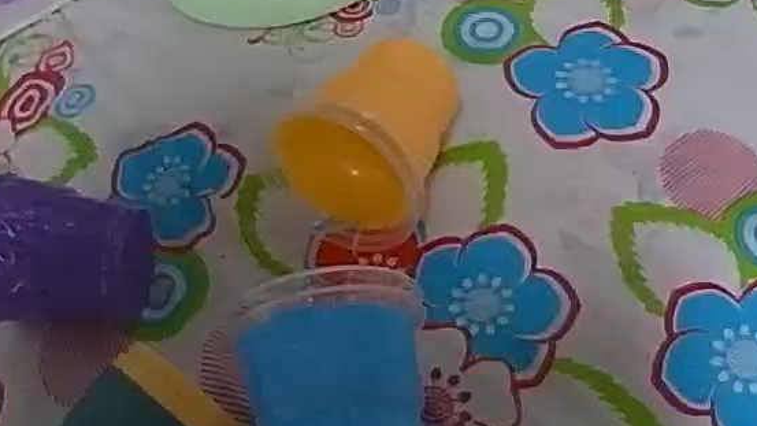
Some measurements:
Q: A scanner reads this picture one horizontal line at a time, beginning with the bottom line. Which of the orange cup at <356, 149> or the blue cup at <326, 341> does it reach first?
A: the blue cup
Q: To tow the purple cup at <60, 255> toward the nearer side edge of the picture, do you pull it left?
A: yes
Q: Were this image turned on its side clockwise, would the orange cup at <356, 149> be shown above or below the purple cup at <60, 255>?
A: below
